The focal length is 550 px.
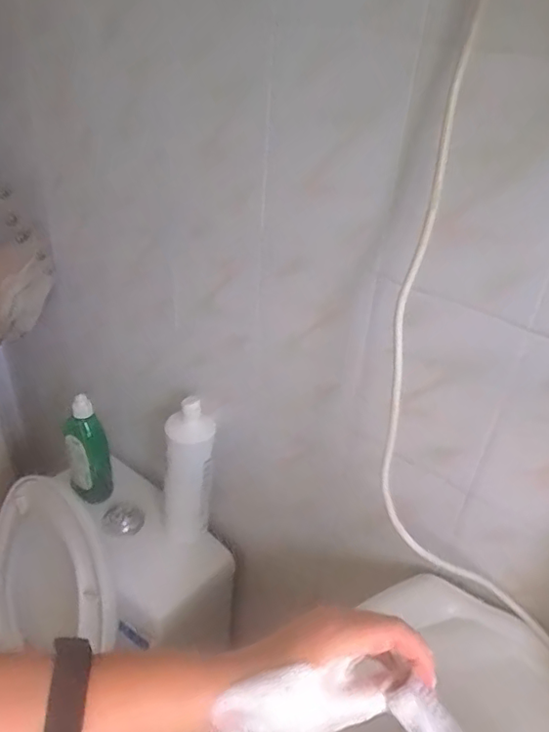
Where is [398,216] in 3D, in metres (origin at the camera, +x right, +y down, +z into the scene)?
(0.112, -0.135, 0.498)

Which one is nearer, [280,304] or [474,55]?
[474,55]

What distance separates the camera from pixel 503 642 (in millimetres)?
571

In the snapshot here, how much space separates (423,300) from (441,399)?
0.115m

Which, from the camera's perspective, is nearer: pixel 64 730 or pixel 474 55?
pixel 64 730

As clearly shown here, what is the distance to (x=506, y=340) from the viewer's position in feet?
1.581

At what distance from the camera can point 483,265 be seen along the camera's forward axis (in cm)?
46.6

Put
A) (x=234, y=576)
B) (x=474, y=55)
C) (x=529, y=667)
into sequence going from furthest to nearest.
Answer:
(x=234, y=576), (x=529, y=667), (x=474, y=55)

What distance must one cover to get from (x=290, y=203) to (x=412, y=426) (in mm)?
267

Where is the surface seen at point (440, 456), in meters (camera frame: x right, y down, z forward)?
(0.176, 0.096, 0.585)

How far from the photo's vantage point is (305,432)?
725 mm

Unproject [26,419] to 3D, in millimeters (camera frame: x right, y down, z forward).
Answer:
(-496, 107, 1103)

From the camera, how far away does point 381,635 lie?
0.339 metres

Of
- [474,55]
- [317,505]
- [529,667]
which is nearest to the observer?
[474,55]

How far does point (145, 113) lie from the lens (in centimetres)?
55.4

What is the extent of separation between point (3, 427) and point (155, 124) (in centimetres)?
77.3

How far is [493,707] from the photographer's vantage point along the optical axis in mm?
541

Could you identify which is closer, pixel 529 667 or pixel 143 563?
pixel 529 667

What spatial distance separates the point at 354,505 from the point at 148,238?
18.77 inches

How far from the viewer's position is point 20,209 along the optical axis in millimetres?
829

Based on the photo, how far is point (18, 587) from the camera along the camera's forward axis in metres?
0.945

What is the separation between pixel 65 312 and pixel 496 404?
2.166 ft

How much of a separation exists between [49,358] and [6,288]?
20.8 centimetres
